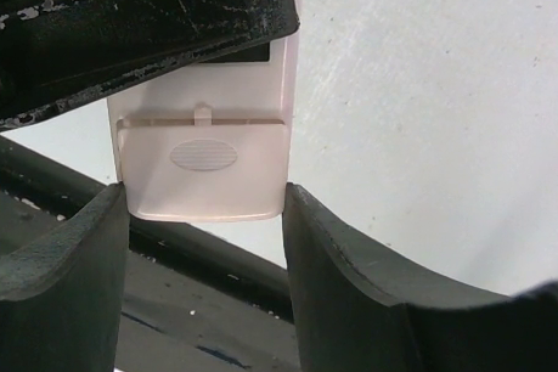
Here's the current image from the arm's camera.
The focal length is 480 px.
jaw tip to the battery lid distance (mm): 14
